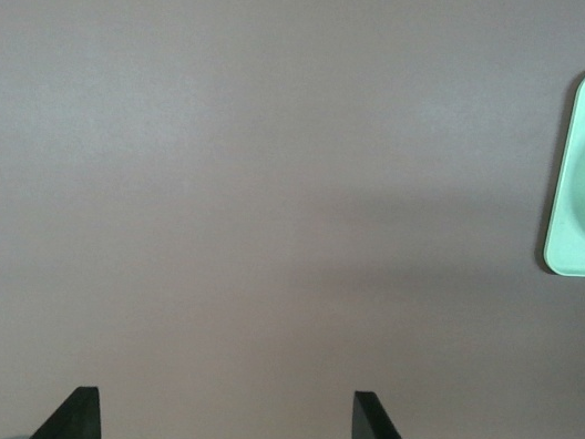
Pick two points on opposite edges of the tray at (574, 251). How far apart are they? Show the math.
True span ≈ 22.4 cm
Edges: (574, 103), (574, 275)
Span in pixels = 275 - 103 = 172 px
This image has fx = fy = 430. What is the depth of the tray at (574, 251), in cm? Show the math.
Depth = focal length * true span / span in pixels = 430 * 22.4 / 172 = 56.0 cm
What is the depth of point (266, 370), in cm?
62.0
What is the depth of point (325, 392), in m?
0.63
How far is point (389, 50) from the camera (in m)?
0.53
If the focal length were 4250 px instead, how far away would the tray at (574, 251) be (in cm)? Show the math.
Depth = focal length * true span / span in pixels = 4250 * 22.4 / 172 = 553.5 cm
